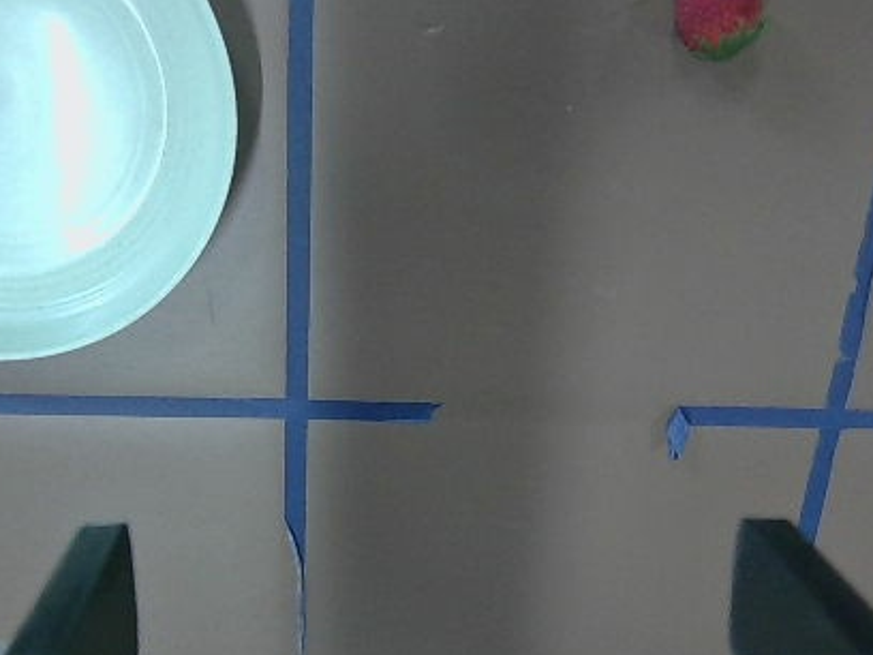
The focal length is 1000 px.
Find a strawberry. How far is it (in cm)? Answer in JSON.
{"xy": [720, 22], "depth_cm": 35.8}
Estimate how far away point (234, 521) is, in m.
0.464
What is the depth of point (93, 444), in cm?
44.9
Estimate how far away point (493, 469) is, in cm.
45.5
